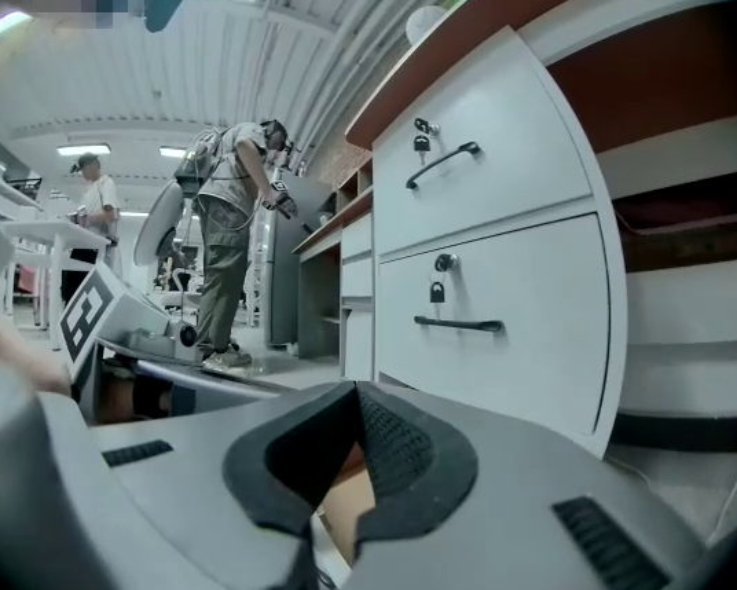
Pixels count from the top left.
Along the depth axis, the point at (x=332, y=147) lies beyond the point at (x=380, y=117) by one hundred seventy centimetres.
The distance between the lens and the point at (x=330, y=396) is nine centimetres.
The point at (x=534, y=339) sits sixteen centimetres from the camera.
The segment joining the point at (x=479, y=398) and the point at (x=343, y=389) has a length of seventeen centimetres.
The point at (x=479, y=398) sits twenty centimetres from the camera.
